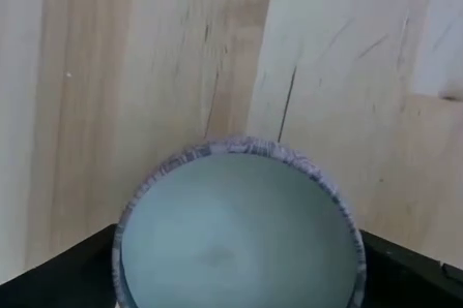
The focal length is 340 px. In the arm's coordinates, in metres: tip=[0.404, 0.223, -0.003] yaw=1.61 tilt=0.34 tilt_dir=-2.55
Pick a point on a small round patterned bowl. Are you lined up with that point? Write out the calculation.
Small round patterned bowl: at (237, 257)
Spot straight below the gripper: (238, 243)
Offset right in the image ≈ 0.002 m
Offset up in the image ≈ 0.000 m
Image right, in the arm's axes = (cos(yaw), sin(yaw)) = (cos(1.61), sin(1.61)) = (-0.039, 0.999)
Image up, in the arm's axes = (-sin(yaw), cos(yaw)) = (-0.999, -0.039)
Move = offset right · image right + offset up · image up = 0.002 · (-0.039, 0.999) + 0.000 · (-0.999, -0.039) = (0.000, 0.002) m
Target = tip + move = (0.404, 0.223) + (0.000, 0.002) = (0.404, 0.225) m
Distance to move = √(0.000² + 0.002²) = 0.002 m
Lined up (within 0.02 m)? 0.002 < 0.02, so yes
